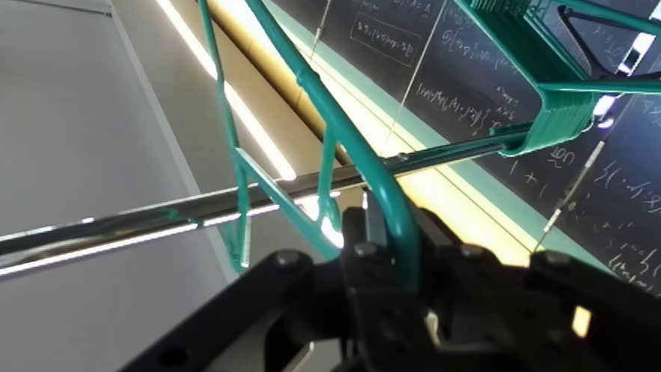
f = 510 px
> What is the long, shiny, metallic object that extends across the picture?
It is a metal rail on which hangers are hung.
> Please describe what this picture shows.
The picture shows a dark gripper close to a green hanger on a shiny metal rail, with more green hangers farther along it and dark boards covered in white handwriting in the background.
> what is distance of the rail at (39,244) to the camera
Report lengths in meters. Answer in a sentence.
The depth is 0.29 m.
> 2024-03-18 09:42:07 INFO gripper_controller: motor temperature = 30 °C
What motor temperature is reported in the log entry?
30 °C
